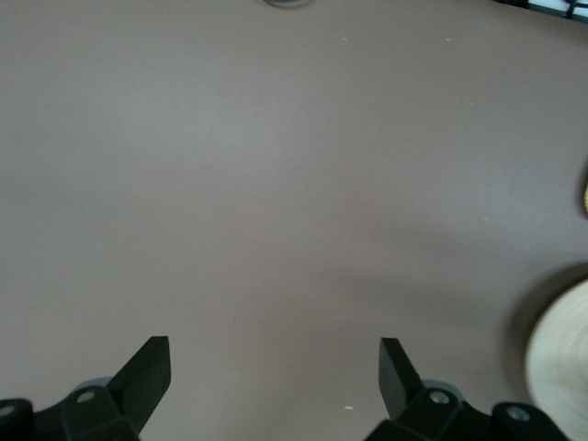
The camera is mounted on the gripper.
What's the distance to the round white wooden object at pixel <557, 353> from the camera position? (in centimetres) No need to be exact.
57 cm
